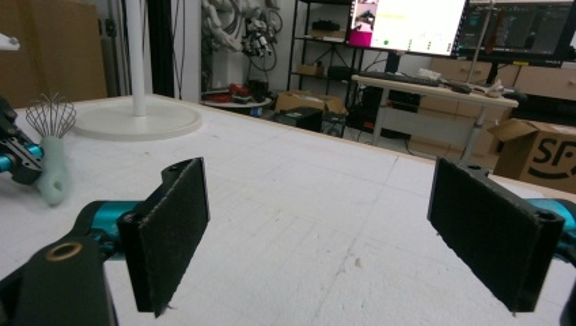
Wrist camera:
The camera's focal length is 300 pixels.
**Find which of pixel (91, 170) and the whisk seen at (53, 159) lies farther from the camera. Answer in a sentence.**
The more distant is pixel (91, 170).

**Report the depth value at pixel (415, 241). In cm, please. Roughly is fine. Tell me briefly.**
Looks like 27 centimetres.

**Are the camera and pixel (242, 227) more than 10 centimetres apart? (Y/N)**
Y.

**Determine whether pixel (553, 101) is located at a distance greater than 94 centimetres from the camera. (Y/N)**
Y.

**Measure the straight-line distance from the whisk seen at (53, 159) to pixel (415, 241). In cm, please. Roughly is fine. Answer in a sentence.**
They're about 36 centimetres apart.

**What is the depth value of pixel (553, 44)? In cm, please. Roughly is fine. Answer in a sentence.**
It's about 142 centimetres away.

